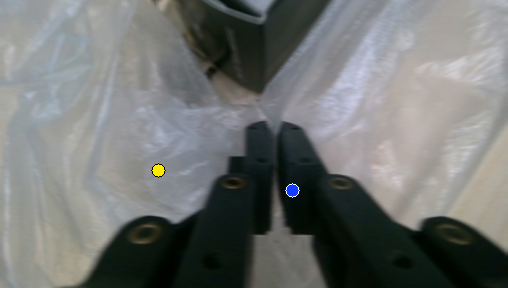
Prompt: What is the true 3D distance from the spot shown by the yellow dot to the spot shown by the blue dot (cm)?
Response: 6.2 centimeters

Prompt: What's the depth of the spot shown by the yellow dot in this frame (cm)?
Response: 11.2 centimeters

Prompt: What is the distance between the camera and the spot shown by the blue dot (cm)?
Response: 7.9 centimeters

